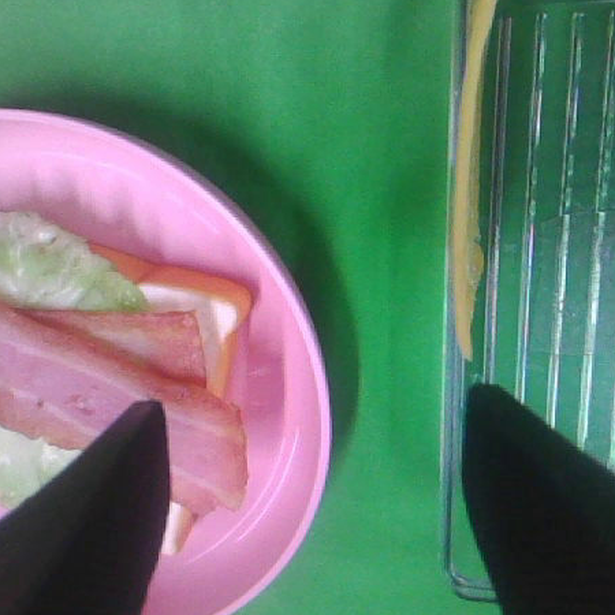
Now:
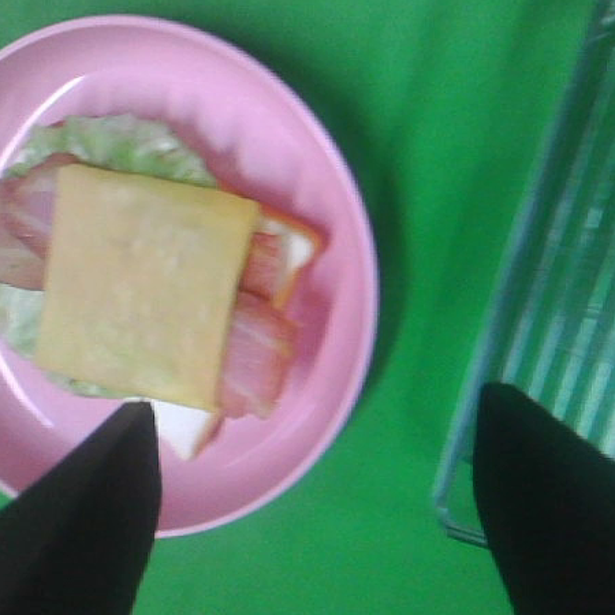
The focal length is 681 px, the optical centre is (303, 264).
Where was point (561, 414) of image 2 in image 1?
[554, 419]
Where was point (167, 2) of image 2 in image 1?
[6, 71]
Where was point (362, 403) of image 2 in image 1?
[338, 454]
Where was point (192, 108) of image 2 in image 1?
[66, 182]
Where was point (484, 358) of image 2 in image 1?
[454, 380]
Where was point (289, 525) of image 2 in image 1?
[294, 592]
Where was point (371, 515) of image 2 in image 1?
[376, 564]
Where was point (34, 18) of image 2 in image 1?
out of view
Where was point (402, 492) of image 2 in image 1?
[403, 534]
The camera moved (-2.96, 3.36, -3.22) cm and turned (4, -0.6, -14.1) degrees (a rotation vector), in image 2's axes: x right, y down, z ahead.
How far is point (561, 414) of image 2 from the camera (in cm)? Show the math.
Match in image 1: (554, 419)
Lens distortion: small
Without the rotation = (554, 419) rotated by (-4, 0.6, 14.1) degrees = (515, 529)
Disparity in y = 529 − 414 = 115 px
Pixels from centre = 529 − 264 = 265 px
Depth = (focal length × move down − pixels from centre × move ahead) ÷ disparity = (681 × 3.36 − 265 × (-3.22)) ÷ 115 = (2288.16 − (-853.3)) ÷ 115 = 3141.46 ÷ 115 = 27.3 cm
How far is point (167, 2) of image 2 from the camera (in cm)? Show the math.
Match in image 1: (6, 71)
Lens distortion: small
Without the rotation = (6, 71) rotated by (-4, 0.6, 14.1) degrees = (69, 58)
Disparity in x = 69 − 167 = -98 px
Pixels from centre = 69 − 303 = -234 px
Depth = (focal length × move right − pixels from centre × move ahead) ÷ disparity = (681 × (-2.96) − (-234) × (-3.22)) ÷ (-98) = (-2015.76 − 753.48) ÷ (-98) = -2769.24 ÷ (-98) = 28.3 cm
